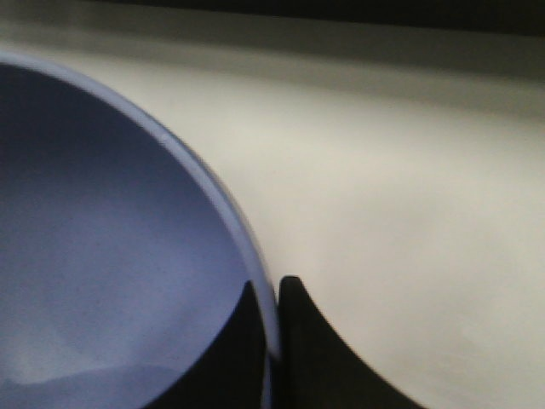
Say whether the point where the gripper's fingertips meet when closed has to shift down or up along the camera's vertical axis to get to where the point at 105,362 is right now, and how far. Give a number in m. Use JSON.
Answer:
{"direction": "down", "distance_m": 0.026}

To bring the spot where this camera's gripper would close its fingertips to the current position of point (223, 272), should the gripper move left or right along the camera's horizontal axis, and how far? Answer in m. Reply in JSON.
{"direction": "left", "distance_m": 0.018}

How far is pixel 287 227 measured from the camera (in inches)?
13.73

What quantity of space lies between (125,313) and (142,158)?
5.5 cm

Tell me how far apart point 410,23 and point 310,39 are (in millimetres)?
98

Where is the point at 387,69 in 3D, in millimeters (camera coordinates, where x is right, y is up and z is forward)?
(74, 84, 279)

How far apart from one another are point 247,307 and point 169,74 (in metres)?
0.291

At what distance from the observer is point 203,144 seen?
13.91 inches

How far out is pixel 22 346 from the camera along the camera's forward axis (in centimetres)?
14.4

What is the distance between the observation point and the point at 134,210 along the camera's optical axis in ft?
0.460

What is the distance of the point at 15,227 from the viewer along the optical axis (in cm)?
14.2

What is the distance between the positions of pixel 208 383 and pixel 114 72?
1.153 feet

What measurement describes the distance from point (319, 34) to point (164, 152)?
19.6 centimetres

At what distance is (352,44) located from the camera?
28.2 centimetres

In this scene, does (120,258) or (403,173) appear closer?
(120,258)

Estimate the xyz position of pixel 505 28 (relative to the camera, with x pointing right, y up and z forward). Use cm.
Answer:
(10.6, 7.7, 19.3)

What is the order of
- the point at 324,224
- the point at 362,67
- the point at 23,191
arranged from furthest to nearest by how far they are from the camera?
1. the point at 324,224
2. the point at 362,67
3. the point at 23,191

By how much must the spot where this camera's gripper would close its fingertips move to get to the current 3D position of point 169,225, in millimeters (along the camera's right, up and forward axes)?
(-37, 22, 23)

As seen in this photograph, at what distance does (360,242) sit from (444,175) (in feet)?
0.267

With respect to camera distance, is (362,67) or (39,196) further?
(362,67)

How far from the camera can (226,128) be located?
340 mm

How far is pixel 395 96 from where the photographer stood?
28.3 centimetres

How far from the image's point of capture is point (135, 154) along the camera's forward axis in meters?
0.133

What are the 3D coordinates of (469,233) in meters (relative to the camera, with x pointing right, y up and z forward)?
(0.135, -0.027, 0.293)

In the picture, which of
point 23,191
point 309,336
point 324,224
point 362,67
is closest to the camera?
point 309,336

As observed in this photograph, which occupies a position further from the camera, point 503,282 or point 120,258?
point 503,282

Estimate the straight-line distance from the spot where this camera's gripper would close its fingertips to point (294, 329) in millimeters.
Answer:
32
